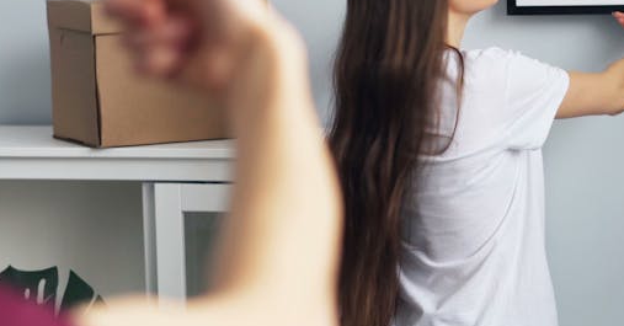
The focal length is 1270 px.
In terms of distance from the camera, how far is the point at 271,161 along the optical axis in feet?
2.07

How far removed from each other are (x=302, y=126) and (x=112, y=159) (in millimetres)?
1724

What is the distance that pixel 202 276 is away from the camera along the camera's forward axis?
7.87 feet

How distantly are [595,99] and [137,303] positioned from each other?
179cm

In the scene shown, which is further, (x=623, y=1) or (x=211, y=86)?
(x=623, y=1)

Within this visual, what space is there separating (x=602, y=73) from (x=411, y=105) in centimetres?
57

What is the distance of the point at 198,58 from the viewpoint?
0.67m

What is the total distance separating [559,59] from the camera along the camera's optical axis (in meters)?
2.52

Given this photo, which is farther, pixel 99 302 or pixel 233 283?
pixel 99 302

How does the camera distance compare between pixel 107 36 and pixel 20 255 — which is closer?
pixel 107 36

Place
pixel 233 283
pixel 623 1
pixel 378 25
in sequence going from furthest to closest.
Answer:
pixel 623 1
pixel 378 25
pixel 233 283

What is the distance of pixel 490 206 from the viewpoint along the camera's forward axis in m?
2.07

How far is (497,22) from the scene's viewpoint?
8.30 feet

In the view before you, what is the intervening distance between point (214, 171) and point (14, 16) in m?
0.72

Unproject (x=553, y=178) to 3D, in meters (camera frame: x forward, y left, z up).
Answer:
(2.56, -0.49, -0.03)

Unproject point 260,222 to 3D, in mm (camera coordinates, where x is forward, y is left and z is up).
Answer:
(624, 25, -29)

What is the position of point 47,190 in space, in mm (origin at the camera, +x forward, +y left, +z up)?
(2738, 563, -57)

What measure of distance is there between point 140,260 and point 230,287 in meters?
2.14

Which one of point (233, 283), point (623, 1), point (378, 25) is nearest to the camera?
point (233, 283)

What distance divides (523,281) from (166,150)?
67 cm

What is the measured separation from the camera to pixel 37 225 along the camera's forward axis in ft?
8.99

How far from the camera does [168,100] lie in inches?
91.8

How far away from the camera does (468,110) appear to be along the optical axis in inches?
81.1
